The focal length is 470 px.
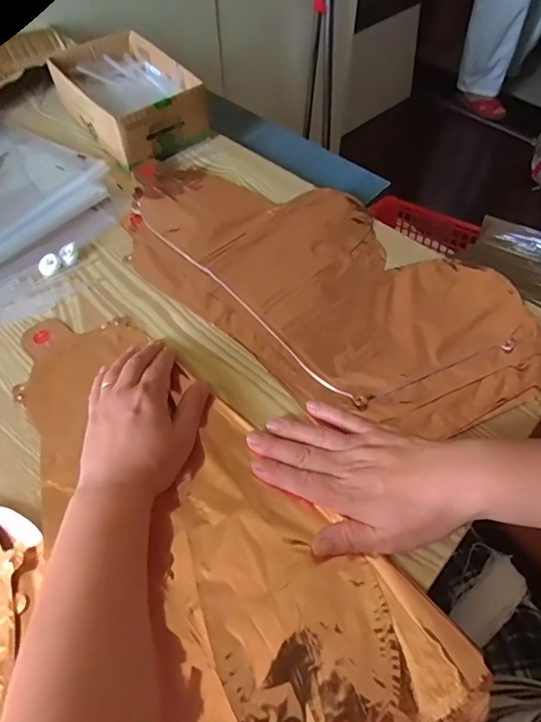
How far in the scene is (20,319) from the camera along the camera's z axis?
1.536 feet

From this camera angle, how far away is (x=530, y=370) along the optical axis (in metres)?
0.42

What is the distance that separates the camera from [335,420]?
1.265 ft

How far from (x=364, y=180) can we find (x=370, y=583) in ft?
1.55

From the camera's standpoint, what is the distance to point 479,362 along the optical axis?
429 mm

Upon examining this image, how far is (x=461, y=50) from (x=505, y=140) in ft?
1.56

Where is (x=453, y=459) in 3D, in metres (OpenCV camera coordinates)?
(0.125, 0.067, 0.323)

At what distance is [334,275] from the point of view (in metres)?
0.49

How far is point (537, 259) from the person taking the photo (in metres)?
0.79

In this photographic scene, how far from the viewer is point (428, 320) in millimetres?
459

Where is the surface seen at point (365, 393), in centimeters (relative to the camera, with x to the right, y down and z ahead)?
(8.4, 2.8, 41.5)

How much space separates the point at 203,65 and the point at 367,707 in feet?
3.62

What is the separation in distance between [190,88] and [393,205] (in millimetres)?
538

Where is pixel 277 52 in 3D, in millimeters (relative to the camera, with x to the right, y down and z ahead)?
(16, -698, 1062)

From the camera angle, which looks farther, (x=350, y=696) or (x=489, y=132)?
(x=489, y=132)

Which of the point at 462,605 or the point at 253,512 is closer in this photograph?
the point at 253,512

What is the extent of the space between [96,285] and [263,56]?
2.734 ft

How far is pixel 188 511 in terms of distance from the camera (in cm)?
35.9

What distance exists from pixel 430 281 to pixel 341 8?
1203mm

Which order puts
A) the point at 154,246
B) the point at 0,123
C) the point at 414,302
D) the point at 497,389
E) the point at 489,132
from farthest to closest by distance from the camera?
the point at 489,132 → the point at 0,123 → the point at 154,246 → the point at 414,302 → the point at 497,389

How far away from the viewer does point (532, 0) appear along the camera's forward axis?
6.091ft

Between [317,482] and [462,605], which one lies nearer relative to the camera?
[317,482]

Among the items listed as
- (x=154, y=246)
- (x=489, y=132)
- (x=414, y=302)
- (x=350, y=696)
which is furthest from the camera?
(x=489, y=132)
